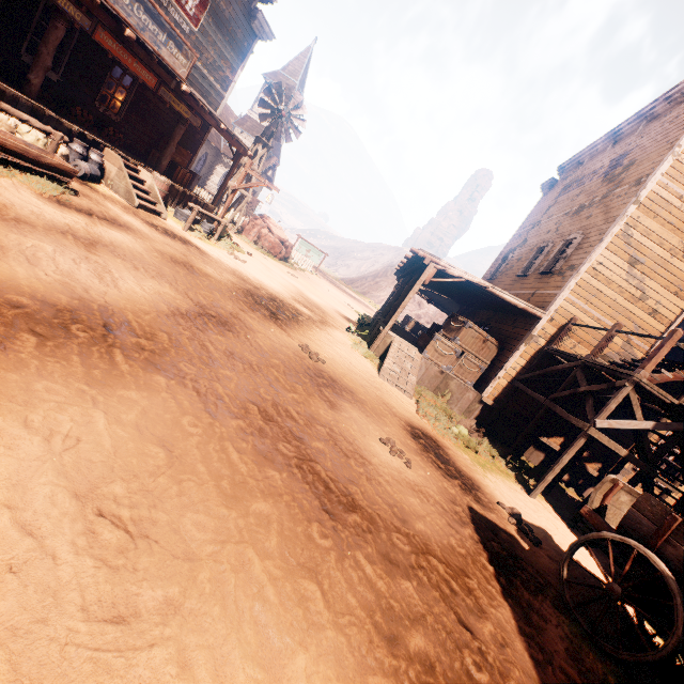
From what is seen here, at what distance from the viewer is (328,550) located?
2586 mm

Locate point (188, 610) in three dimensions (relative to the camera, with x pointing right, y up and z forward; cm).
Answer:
(-76, -133, 169)

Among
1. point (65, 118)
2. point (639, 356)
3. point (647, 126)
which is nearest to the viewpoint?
point (65, 118)

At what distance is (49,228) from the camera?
4.84m

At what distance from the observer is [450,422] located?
29.2 ft

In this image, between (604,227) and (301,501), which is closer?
(301,501)

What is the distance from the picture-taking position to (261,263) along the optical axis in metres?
15.8

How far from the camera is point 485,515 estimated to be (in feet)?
16.6

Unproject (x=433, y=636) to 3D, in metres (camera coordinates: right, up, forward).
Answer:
(0.66, -2.13, 2.47)

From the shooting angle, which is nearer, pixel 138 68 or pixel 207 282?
pixel 207 282

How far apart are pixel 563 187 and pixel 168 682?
69.6ft

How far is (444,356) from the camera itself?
36.5 feet

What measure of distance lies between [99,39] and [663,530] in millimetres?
13943

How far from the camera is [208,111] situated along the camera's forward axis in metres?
11.6

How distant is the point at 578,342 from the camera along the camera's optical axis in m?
10.7

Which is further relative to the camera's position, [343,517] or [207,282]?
[207,282]

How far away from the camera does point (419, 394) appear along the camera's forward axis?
32.3ft

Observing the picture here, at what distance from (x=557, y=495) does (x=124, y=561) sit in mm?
10998

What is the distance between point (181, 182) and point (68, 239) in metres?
10.2

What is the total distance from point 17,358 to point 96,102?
1234cm

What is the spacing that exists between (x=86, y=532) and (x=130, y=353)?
1.97 metres

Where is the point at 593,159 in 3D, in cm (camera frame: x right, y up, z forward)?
(1124, 814, 1527)

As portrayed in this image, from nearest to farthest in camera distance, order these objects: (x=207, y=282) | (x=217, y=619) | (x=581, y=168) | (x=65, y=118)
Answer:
(x=217, y=619), (x=207, y=282), (x=65, y=118), (x=581, y=168)
